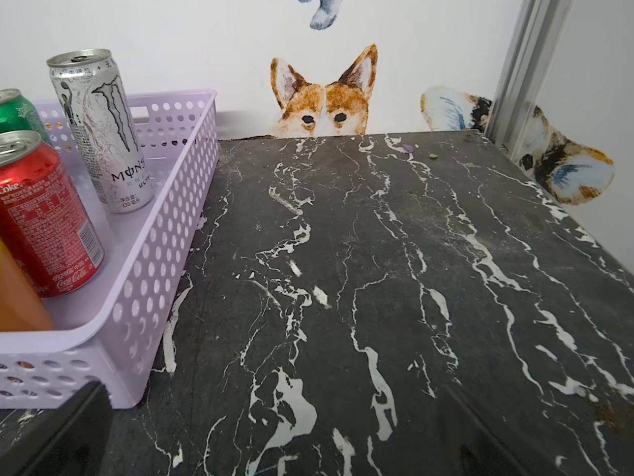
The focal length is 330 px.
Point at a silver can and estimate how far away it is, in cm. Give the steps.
Pixel: (85, 74)
Edges: (75, 140), (131, 119)
Size in the image = sqrt((131 - 75)^2 + (140 - 119)^2) = 60 px
Real size ≈ 5.4 cm
Distance from the camera = focal length * real size / size in the image = 330 * 5.4 / 60 = 29.7 cm
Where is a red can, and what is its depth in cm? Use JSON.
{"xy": [13, 178], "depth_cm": 21.8}
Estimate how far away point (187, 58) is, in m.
0.462
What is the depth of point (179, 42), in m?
0.451
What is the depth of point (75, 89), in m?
0.286
